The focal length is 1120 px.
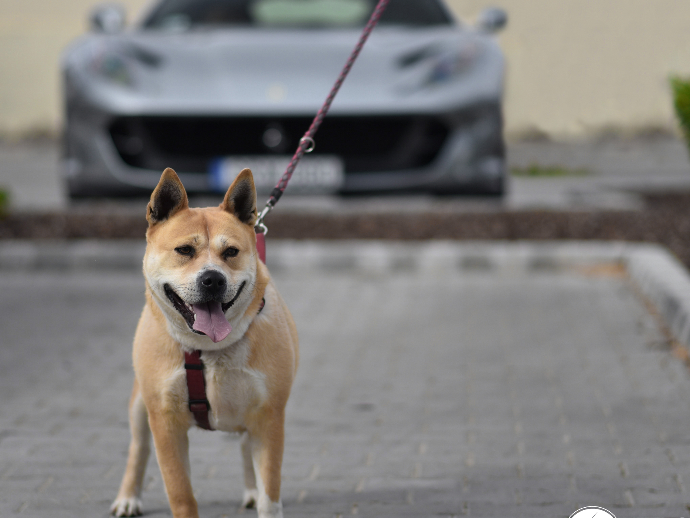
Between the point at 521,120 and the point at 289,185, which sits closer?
the point at 289,185

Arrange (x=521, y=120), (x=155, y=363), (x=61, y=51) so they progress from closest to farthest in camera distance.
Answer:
(x=155, y=363)
(x=521, y=120)
(x=61, y=51)

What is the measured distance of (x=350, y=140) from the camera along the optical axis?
8.74m

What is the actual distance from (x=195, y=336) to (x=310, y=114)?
527cm

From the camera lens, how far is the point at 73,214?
401 inches

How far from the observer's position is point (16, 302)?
779 centimetres

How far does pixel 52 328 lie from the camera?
7013 millimetres

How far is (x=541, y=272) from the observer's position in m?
8.85

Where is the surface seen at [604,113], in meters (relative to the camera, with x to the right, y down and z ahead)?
(3.84, -2.15, 16.66)

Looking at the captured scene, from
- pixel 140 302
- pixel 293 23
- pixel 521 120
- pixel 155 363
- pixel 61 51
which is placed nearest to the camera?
pixel 155 363

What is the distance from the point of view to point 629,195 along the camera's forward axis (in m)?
11.9

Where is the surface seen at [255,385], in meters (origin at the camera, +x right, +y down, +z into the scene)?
(-0.28, 0.39, 3.45)

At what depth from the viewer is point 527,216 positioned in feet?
32.7

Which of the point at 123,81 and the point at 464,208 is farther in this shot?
the point at 464,208

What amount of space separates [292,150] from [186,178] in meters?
0.85

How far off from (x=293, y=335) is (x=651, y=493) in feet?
4.73

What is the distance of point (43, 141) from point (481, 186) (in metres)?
13.3

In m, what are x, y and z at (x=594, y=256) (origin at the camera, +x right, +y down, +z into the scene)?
(1.96, -0.02, 8.90)

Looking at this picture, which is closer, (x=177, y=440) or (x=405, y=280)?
(x=177, y=440)

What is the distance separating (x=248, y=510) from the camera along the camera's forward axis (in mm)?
3956

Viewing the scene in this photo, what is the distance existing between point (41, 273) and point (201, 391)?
574 cm

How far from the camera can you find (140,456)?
390 cm

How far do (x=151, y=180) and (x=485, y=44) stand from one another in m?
2.94
